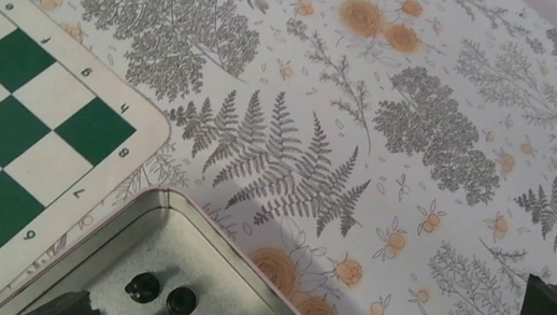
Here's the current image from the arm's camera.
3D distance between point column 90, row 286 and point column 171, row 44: 180mm
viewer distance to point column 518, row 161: 384mm
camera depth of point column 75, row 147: 313mm
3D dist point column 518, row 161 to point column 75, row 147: 348mm
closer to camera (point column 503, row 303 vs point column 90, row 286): point column 90, row 286
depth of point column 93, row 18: 348mm
